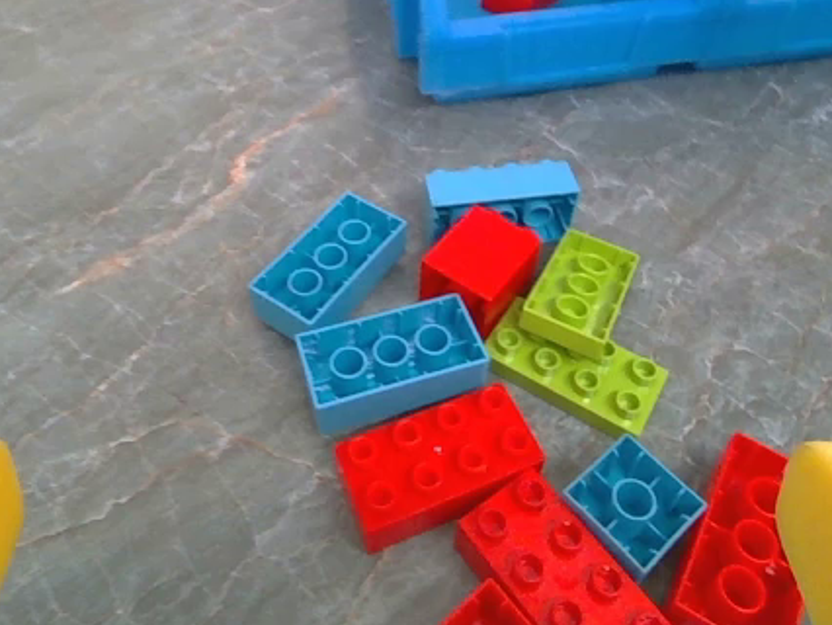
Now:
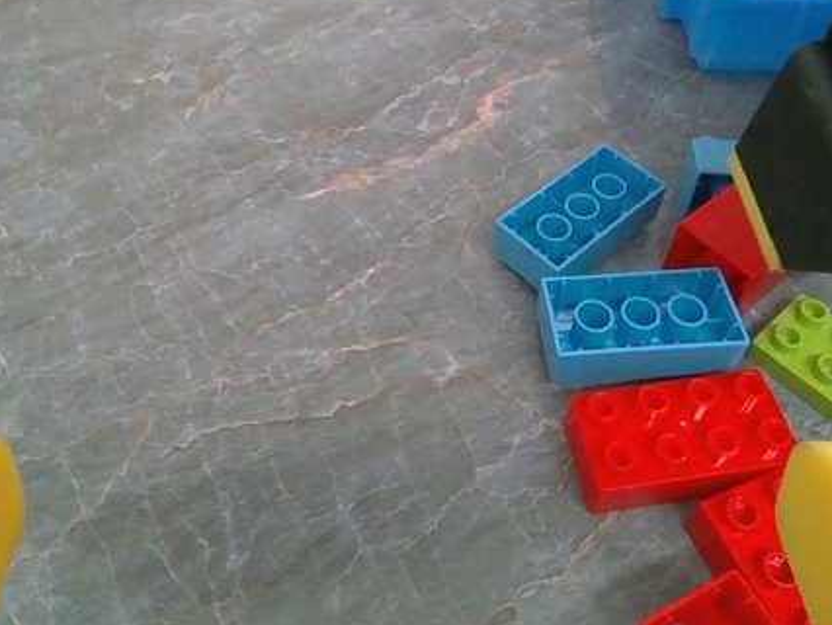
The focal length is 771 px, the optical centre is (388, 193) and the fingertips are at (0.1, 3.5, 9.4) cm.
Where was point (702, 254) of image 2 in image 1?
[446, 282]
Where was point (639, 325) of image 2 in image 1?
[391, 362]
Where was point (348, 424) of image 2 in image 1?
[122, 522]
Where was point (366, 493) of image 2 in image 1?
[146, 589]
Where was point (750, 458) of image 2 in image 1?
[497, 468]
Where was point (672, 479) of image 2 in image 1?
[430, 505]
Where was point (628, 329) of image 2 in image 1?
[381, 369]
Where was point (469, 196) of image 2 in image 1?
[229, 261]
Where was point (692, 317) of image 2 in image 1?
[438, 345]
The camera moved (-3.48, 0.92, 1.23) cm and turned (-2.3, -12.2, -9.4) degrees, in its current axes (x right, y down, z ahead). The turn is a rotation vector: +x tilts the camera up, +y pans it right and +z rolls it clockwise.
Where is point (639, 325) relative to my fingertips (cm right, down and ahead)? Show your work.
Match in image 1: (391, 362)
Lens distortion: small
With the camera's turn undone = (391, 362) rotated by (2.3, 12.2, 9.4) degrees = (531, 345)
Disparity in x = 531 - 639 = -108 px
Pixels from centre = 531 - 388 = 143 px
Depth = (focal length * move right - pixels from centre * move ahead) / disparity = (771 * (-3.48) - 143 * 1.23) / (-108) = (-2683.08 - 175.89) / (-108) = -2858.97 / (-108) = 26.5 cm
Right of the camera = (x - centre x) * depth / focal length = (639 - 388) * 26.5 / 771 = 8.6 cm
Down from the camera = (y - centre y) * depth / focal length = (325 - 193) * 26.5 / 771 = 4.5 cm
Offset = (right, down, depth) - fingertips = (8.6, 4.5, 26.5) - (0.1, 3.5, 9.4) = (8.5, 1.0, 17.1) cm
If I closed now, would that point be between the fingertips? no
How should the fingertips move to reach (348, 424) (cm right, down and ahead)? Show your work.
Match in image 1: (122, 522)
Lens distortion: small
With the camera's turn undone = (122, 522) rotated by (2.3, 12.2, 9.4) degrees = (254, 438)
Disparity in x = 254 - 348 = -94 px
Pixels from centre = 254 - 388 = -134 px
Depth = (focal length * move right - pixels from centre * move ahead) / disparity = (771 * (-3.48) - (-134) * 1.23) / (-94) = (-2683.08 - (-164.82)) / (-94) = -2518.26 / (-94) = 26.8 cm
Right of the camera = (x - centre x) * depth / focal length = (348 - 388) * 26.8 / 771 = -1.4 cm
Down from the camera = (y - centre y) * depth / focal length = (424 - 193) * 26.8 / 771 = 8.0 cm
Offset = (right, down, depth) - fingertips = (-1.4, 8.0, 26.8) - (0.1, 3.5, 9.4) = (-1.5, 4.5, 17.4) cm
If I closed now, would that point be between the fingertips? no
